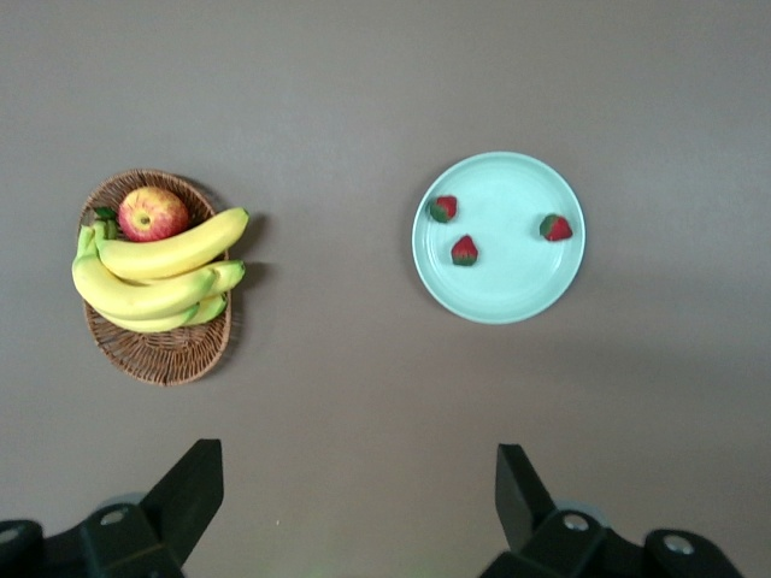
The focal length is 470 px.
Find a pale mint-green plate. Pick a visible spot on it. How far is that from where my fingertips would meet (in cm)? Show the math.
Where the fingertips would meet: pixel (360, 470), depth ≈ 16.4 cm
Pale mint-green plate: pixel (507, 192), depth ≈ 55.1 cm
Forward = object depth - fingertip depth = 55.1 - 16.4 = 38.7 cm
Right of the fingertips ≈ 15.0 cm
Down from the fingertips ≈ -18.3 cm
Total distance = √(forward² + right² + down²) = √(38.7² + 15.0² + (-18.3)²) = 45.4 cm
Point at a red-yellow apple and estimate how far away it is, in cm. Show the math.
Pixel: (151, 213)
Edges: (153, 187), (153, 240)
Size in the image = 240 - 187 = 53 px
Real size ≈ 6.2 cm
Depth = focal length × real size / size in the image = 470 × 6.2 / 53 = 55.0 cm
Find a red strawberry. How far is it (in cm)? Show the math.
Pixel: (555, 228)
Edges: (540, 228), (570, 228)
Size in the image = 570 - 540 = 30 px
Real size ≈ 3.3 cm
Depth = focal length × real size / size in the image = 470 × 3.3 / 30 = 51.7 cm
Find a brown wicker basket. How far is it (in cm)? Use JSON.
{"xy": [177, 355], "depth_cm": 63.2}
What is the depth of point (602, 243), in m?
0.557
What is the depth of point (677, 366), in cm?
57.4
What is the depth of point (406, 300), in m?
0.595
